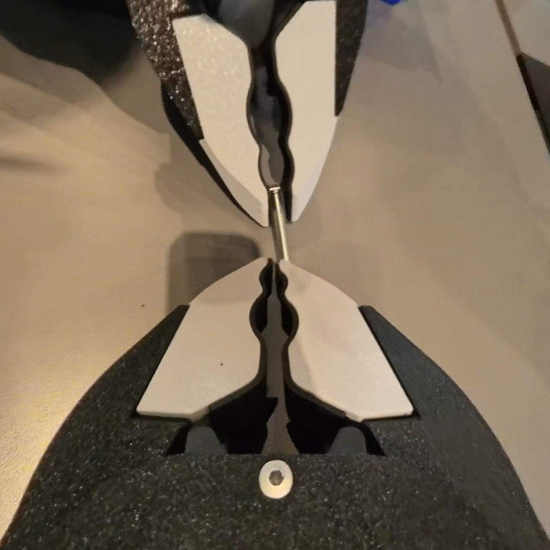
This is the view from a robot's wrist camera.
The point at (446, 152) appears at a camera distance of 10 inches.
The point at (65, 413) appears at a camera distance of 4 inches.
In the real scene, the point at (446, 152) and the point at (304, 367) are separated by 11 inches, point to point.
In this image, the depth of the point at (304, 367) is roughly 3 inches.
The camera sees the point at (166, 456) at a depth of 2 inches.
